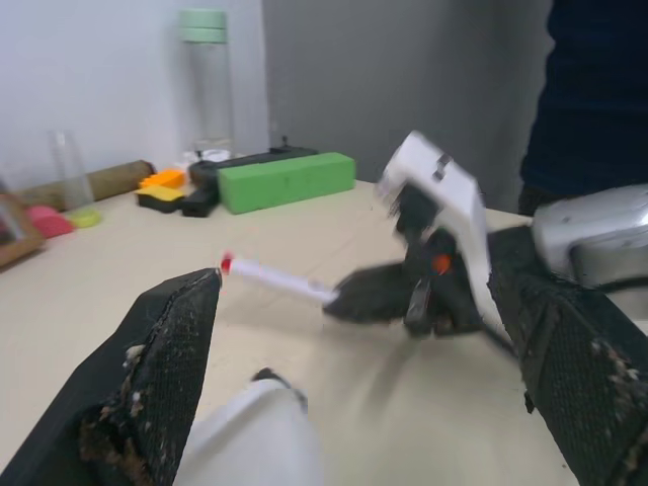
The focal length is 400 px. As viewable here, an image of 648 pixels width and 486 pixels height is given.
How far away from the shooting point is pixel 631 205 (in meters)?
0.179

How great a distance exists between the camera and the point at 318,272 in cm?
40.6

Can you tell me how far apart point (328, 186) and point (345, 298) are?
15.15 inches

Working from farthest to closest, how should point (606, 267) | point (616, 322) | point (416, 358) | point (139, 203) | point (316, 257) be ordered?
point (139, 203) → point (316, 257) → point (416, 358) → point (606, 267) → point (616, 322)

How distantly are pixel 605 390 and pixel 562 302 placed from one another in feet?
0.056

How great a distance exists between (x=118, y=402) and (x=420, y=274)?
0.179m

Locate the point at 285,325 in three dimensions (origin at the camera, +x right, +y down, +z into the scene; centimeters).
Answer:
(-3.1, 6.3, 32.4)

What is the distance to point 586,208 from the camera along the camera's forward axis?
0.619 feet

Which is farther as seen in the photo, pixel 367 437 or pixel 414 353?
pixel 414 353

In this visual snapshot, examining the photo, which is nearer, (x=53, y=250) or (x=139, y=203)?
(x=53, y=250)

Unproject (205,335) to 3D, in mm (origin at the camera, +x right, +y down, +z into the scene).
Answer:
(-26, 19, 88)

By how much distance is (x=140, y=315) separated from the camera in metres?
0.071

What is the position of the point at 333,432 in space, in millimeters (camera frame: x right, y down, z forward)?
(6, 109, 235)

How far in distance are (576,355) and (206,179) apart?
1.995 feet

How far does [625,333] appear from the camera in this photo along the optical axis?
0.063 metres

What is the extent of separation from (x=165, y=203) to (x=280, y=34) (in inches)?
18.64

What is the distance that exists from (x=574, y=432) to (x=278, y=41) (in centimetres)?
89.6

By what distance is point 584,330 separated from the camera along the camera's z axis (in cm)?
6.7

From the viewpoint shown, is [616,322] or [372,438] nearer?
[616,322]

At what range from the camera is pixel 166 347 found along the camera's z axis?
6.8cm

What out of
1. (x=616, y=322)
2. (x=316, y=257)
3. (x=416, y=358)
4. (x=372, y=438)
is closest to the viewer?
(x=616, y=322)

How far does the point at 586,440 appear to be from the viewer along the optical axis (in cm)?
6.7

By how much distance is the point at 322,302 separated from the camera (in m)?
0.280
